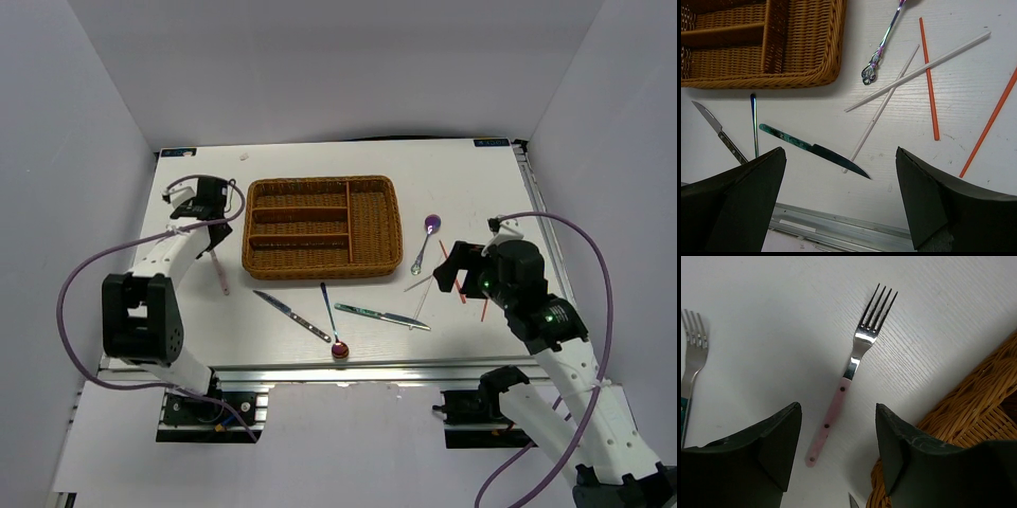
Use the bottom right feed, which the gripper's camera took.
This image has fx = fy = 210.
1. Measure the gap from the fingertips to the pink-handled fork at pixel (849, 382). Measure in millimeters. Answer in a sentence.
The gap between the jaw tips and the pink-handled fork at pixel (849, 382) is about 86 millimetres.
